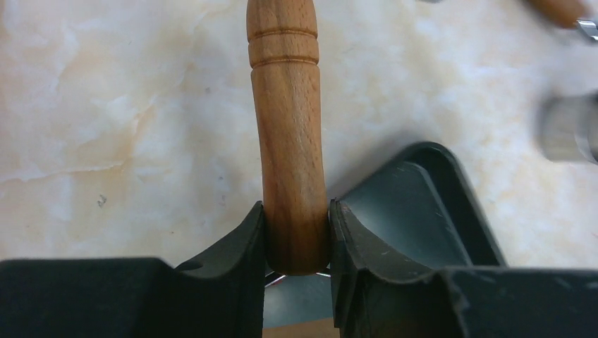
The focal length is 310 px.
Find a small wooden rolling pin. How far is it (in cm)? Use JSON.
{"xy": [281, 19], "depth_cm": 10.9}
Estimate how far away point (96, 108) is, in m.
0.166
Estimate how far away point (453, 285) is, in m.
0.041
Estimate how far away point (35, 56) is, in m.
0.155
